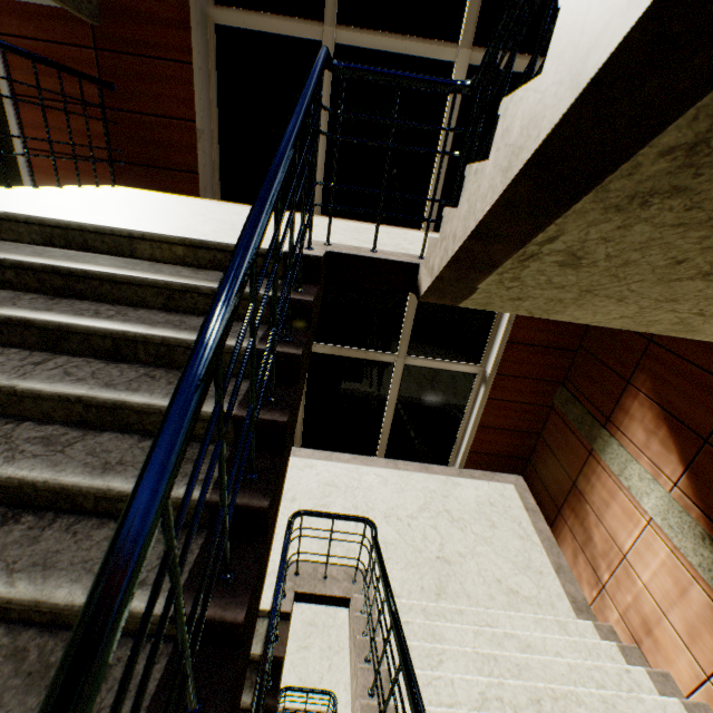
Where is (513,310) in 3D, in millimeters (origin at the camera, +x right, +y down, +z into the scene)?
(940, -278, 2141)

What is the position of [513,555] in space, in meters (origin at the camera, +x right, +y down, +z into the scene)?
(1.96, 2.49, 4.47)

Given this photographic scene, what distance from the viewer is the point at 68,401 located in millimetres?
1505

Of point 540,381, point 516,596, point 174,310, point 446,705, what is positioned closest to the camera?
point 174,310

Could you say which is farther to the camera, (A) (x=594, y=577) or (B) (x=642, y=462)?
(A) (x=594, y=577)

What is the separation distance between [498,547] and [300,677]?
4.19 m

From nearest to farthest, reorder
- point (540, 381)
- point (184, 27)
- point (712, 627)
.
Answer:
point (712, 627) < point (184, 27) < point (540, 381)

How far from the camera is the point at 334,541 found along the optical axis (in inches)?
170

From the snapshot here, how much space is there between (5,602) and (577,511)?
5.19 m

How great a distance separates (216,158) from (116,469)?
12.9 ft

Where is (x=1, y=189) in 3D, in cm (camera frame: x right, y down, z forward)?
(-269, -126, 270)

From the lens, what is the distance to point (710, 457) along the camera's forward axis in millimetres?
2949

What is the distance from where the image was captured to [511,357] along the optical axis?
4914 mm

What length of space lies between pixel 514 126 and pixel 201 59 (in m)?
4.02

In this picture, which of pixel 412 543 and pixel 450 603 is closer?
pixel 450 603

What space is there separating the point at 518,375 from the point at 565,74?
15.5 feet

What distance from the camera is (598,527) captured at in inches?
159

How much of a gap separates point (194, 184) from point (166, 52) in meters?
1.19

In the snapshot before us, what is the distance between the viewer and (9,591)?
1.11 m

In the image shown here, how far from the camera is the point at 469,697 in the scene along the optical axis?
2.57 metres

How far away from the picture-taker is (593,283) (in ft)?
5.29

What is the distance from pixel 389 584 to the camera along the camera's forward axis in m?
2.45
